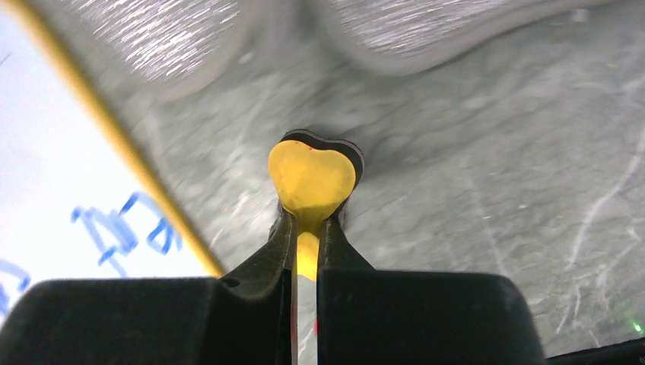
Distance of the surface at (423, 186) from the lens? 6.5 inches
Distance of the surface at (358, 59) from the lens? 4.7 inches
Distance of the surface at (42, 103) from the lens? 5.9 inches
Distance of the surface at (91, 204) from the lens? 6.8 inches
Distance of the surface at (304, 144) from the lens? 5.5 inches
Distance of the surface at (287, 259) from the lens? 3.6 inches
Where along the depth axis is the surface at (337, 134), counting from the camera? 6.1 inches
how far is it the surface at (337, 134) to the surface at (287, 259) 3.1 inches
